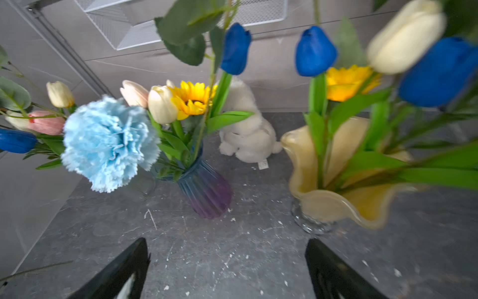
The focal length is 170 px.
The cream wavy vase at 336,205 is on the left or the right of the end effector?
My answer: right.
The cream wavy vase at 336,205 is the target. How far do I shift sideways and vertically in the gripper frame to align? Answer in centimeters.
The alignment correction needed for the cream wavy vase at 336,205 in the gripper frame is 12.0 centimeters right and 4.9 centimeters down.
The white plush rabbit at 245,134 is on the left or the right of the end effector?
My answer: right.
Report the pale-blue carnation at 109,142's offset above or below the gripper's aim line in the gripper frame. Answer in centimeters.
You'd move 3.8 centimeters up.
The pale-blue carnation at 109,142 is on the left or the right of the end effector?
My answer: left.
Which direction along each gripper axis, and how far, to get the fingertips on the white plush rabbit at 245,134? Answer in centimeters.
Shift 2.9 centimeters right, 4.2 centimeters down and 26.6 centimeters forward.
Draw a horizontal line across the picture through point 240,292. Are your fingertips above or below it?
In the picture, the fingertips are above point 240,292.
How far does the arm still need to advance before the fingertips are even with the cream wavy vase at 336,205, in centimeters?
8.2 centimeters more.
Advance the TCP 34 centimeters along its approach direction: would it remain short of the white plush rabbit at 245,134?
No.
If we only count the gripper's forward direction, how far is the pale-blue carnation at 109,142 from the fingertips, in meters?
Around 0.047 meters forward.
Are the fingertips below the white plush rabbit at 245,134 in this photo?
Yes.
